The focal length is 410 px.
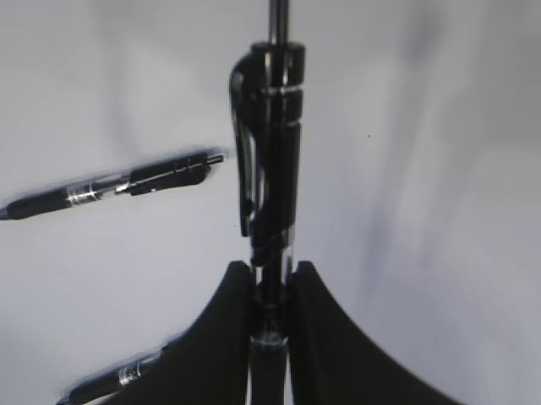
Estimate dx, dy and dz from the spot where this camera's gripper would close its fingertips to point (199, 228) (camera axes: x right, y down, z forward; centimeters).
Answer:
(-4.0, -0.2, 11.5)

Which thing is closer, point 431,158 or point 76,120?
point 431,158

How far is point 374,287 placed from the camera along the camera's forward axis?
22.9 centimetres

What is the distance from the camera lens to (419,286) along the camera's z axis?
0.736 ft

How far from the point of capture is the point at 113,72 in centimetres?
22.0

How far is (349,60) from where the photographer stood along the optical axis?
20.0cm

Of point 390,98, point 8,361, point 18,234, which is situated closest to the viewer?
point 390,98

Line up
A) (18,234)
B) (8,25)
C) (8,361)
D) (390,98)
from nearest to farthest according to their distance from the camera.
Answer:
(390,98) < (8,25) < (18,234) < (8,361)

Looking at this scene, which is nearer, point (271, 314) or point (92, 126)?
point (271, 314)

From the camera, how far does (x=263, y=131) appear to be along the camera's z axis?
88mm

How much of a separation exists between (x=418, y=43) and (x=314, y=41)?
0.048 m

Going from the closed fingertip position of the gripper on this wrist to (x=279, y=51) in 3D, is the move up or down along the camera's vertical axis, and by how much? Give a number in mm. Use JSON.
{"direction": "up", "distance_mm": 52}

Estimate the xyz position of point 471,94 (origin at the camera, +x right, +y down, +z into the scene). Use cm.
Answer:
(9.3, -4.3, 19.6)

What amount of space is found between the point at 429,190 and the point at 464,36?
0.241 ft

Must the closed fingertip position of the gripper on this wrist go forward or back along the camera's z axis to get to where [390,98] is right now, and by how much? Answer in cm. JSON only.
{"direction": "forward", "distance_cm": 8.1}

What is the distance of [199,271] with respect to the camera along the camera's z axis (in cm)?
24.3

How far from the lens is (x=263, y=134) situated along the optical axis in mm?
88

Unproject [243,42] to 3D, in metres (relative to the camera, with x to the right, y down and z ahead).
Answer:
(-0.014, -0.071, 0.206)

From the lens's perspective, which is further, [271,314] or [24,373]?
[24,373]

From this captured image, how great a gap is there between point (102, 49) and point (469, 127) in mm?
189

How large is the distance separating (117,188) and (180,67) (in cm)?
7.7

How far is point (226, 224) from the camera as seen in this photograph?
0.763 ft

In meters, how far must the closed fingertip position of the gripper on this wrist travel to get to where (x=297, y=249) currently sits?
0.110

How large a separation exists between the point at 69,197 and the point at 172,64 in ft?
0.314

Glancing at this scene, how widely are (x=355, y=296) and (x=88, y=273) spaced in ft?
0.526

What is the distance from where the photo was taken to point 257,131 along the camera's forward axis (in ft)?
0.290

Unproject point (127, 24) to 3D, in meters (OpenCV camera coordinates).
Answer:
(-0.073, -0.082, 0.212)
